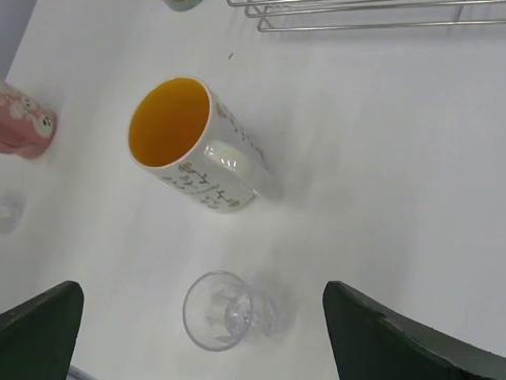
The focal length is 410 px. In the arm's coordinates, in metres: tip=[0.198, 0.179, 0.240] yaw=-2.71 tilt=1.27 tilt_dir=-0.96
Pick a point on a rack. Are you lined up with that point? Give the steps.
Rack: pixel (338, 4)
Going straight down, the gripper lands at: (339, 342)
Gap right in the image ≈ 0.037 m
Gap up in the image ≈ 0.342 m
Image right, in the arm's axes = (cos(yaw), sin(yaw)) = (cos(-2.71), sin(-2.71)) = (-0.908, -0.418)
Image up, in the arm's axes = (-sin(yaw), cos(yaw)) = (0.418, -0.908)
Move = gap right × image right + gap up × image up = 0.037 × (-0.908, -0.418) + 0.342 × (0.418, -0.908) = (0.109, -0.326) m
New position = tip + move = (0.198, 0.179) + (0.109, -0.326) = (0.307, -0.147) m
Length of the move = √(0.109² + (-0.326)²) = 0.344 m
Lined up (within 0.02 m)? 0.344 ≥ 0.02, so no
